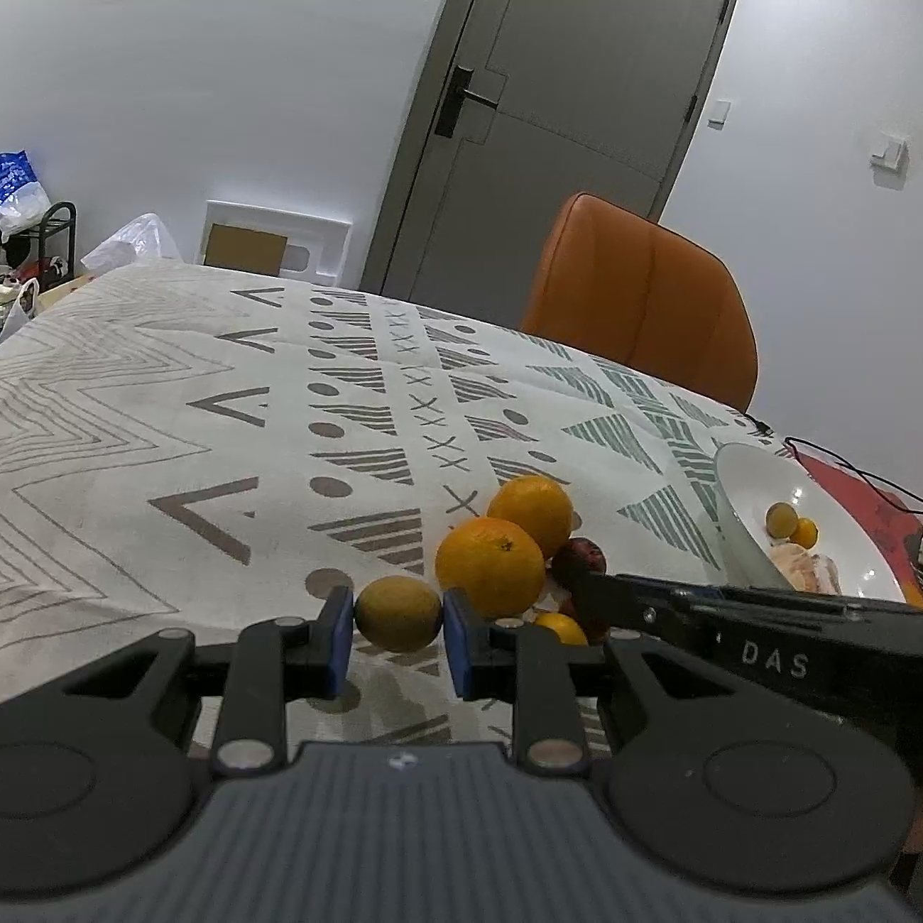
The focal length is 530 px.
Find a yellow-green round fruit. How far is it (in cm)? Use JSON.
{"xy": [396, 610], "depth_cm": 13.9}
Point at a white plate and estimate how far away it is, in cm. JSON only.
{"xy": [755, 478], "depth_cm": 34.1}
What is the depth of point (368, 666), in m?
0.175
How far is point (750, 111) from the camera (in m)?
1.015
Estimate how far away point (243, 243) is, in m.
1.444
